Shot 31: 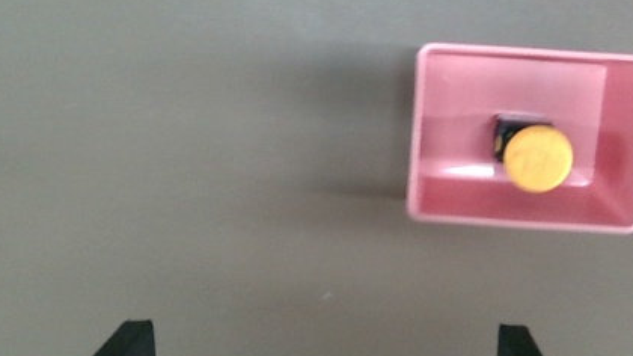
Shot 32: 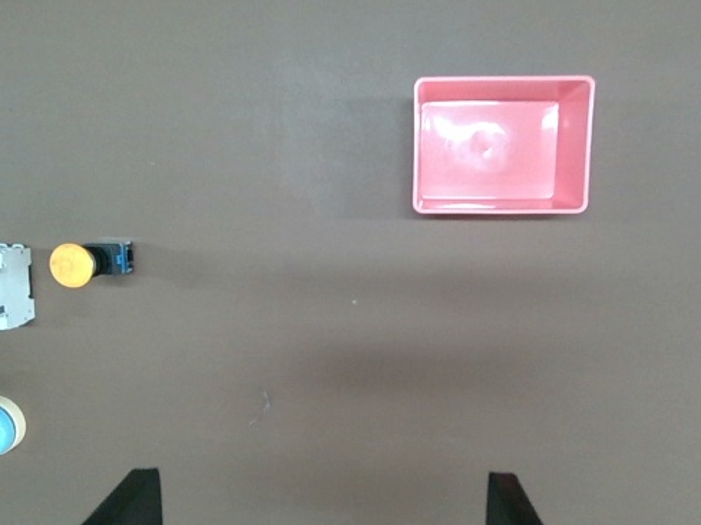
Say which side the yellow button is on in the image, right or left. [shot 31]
Right.
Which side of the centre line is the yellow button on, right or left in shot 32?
Left.
